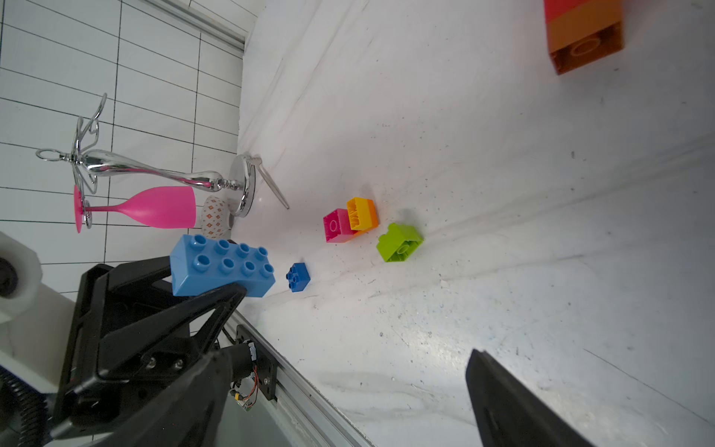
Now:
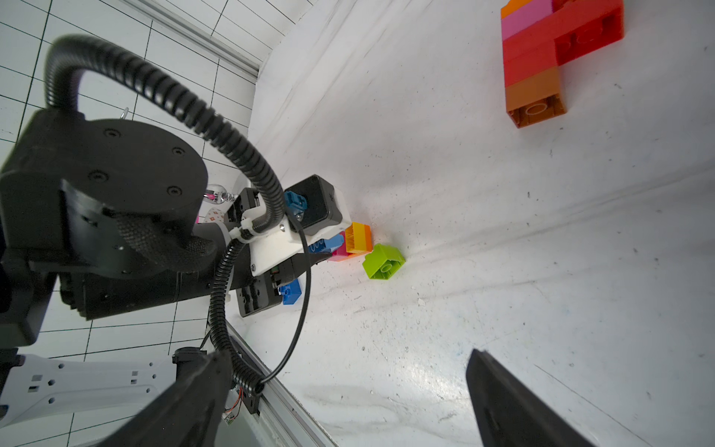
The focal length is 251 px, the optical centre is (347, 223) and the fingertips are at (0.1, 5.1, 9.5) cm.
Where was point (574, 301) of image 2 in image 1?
[633, 276]
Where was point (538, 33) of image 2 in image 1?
out of view
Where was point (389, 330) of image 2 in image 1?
[409, 315]
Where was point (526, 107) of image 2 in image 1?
[573, 46]
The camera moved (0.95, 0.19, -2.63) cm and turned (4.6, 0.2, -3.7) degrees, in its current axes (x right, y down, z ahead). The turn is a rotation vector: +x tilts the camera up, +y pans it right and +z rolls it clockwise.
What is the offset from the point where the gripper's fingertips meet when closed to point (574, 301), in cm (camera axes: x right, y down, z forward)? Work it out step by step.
Match in image 1: (633, 276)
Lens distortion: small
Corrected for the turn = (633, 276) rotated by (-4.6, -0.2, 3.7) degrees = (633, 316)
Disparity in x = 633 - 574 = 59 px
Pixels from centre = 633 - 347 = 286 px
Depth = (focal length * move right - pixels from centre * move ahead) / disparity = (251 * 0.95 - 286 * (-2.63)) / 59 = (238.45 - (-752.18)) / 59 = 990.63 / 59 = 16.8 cm
Right of the camera: about 15.2 cm
Down from the camera: about 4.9 cm
Offset = (right, down, depth) - fingertips = (15.2, 4.9, 16.8) - (0.1, 5.1, 9.5) = (15.1, -0.2, 7.3) cm
Between the fingers? no
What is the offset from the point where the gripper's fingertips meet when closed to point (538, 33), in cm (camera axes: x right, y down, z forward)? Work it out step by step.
Match in image 1: out of view, so can't triangulate
Estimated depth: about 17.9 cm
Right of the camera: about 13.7 cm
Down from the camera: about -12.7 cm
Offset = (right, down, depth) - fingertips = (13.7, -12.7, 17.9) - (0.1, 5.1, 9.5) = (13.6, -17.8, 8.4) cm
Between the fingers? no
